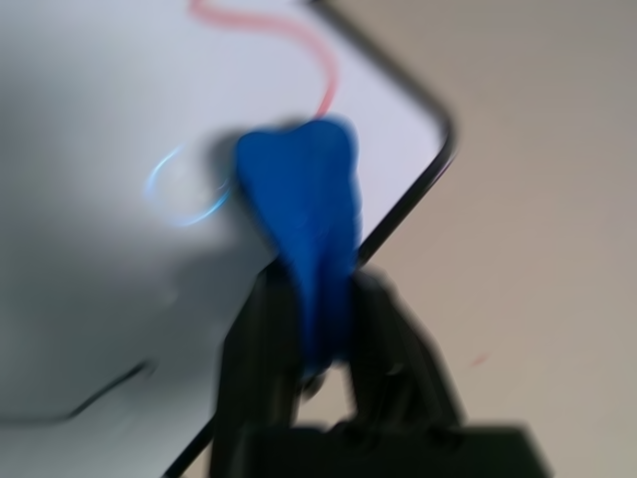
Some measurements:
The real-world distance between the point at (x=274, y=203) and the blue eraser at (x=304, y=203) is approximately 1 cm.
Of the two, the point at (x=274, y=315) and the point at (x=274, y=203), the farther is the point at (x=274, y=203).
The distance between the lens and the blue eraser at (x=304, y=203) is 12 cm.
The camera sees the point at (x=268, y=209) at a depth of 12 cm.
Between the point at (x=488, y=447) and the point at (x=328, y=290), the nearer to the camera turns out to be the point at (x=488, y=447).
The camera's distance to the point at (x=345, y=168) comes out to 13 cm.
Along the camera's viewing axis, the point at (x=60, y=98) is 15 cm out.
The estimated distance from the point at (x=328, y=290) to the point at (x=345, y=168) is 4 cm.
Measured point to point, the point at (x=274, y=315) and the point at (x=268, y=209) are 3 cm apart.
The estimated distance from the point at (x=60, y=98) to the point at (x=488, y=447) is 16 cm.
